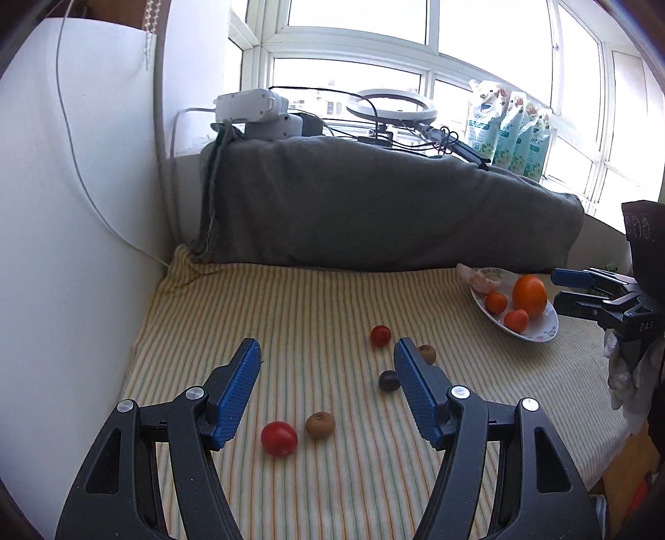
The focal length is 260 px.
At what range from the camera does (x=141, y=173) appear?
9.79 inches

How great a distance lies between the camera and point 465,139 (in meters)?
0.503

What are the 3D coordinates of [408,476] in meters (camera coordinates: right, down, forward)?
(0.071, 0.175, 0.165)

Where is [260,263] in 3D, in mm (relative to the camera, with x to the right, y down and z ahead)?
(-102, -20, 380)

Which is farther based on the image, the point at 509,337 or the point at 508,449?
the point at 509,337

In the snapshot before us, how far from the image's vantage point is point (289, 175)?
0.312m

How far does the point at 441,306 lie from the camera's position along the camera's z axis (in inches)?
13.83

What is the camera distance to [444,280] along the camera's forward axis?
39.6 centimetres

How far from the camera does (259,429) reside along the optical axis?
0.652 feet

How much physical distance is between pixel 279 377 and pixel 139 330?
0.199 metres

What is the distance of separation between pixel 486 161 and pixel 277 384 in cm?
45.1

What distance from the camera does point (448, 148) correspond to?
38.6 cm

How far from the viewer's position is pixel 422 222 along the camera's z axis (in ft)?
1.162

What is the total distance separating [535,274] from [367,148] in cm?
44.6

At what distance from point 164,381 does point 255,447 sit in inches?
4.87

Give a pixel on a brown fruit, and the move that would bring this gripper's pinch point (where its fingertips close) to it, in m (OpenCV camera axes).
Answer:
(320, 424), offset (-0.006, 0.092, 0.062)

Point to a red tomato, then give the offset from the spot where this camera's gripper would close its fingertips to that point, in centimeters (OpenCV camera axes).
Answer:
(279, 438), offset (-3.9, 9.6, 4.4)

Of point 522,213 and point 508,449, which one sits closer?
point 508,449

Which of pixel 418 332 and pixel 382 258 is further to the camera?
pixel 382 258
